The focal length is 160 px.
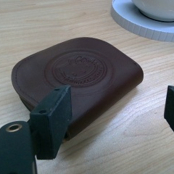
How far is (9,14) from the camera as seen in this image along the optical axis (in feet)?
0.885

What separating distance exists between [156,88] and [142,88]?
0.65 inches

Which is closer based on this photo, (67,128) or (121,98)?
(67,128)

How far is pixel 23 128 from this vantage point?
0.067 metres

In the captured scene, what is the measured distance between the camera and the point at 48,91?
0.128 meters

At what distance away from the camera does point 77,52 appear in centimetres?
16.3

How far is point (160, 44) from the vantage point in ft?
0.732

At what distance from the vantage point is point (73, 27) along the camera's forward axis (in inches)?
9.82

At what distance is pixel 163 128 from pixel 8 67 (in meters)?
0.178

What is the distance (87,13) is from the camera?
0.281 meters

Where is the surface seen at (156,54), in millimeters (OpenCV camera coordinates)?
(96, -44, 207)

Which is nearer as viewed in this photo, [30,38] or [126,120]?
[126,120]

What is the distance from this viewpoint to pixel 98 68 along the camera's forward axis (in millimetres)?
146

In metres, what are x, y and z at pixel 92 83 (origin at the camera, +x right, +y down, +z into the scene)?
(0.005, -0.003, 0.134)

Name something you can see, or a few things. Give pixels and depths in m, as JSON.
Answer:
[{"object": "pouch", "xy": [80, 72], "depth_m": 0.142}]

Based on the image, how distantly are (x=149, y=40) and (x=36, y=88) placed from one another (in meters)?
0.180

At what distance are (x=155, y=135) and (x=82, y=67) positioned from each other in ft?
0.295

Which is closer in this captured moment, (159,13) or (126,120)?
(126,120)
